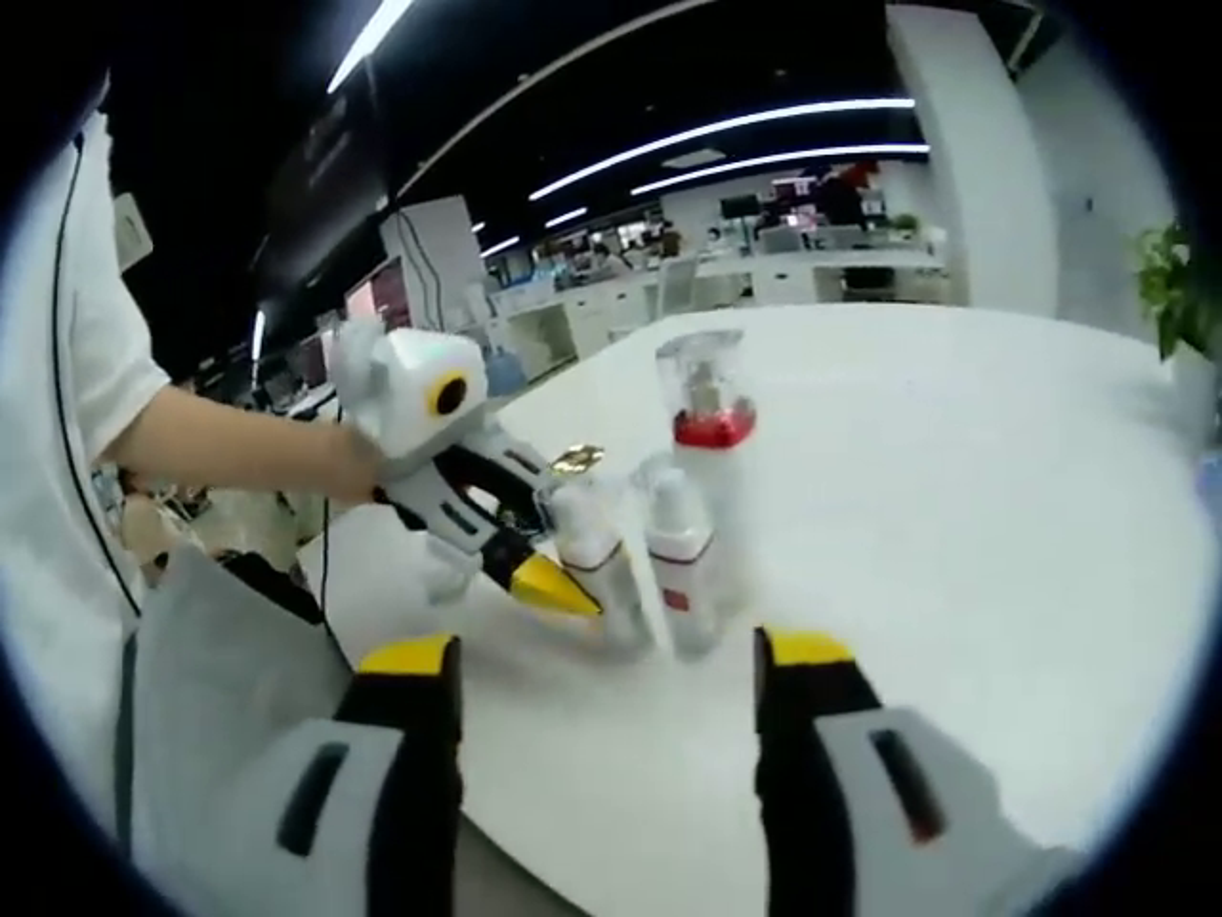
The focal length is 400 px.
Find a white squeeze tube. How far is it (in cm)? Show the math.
Location: (680, 530)
Endpoints: (654, 569), (714, 555)
Size in the image = sqrt((714 - 654)**2 + (569 - 555)**2) = 62 px
Physical size ~ 3.0 cm
Distance = focal length * physical size / size in the image = 400 * 3.0 / 62 = 19.4 cm
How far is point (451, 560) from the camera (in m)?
0.19
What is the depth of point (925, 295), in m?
2.48
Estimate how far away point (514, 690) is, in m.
0.22
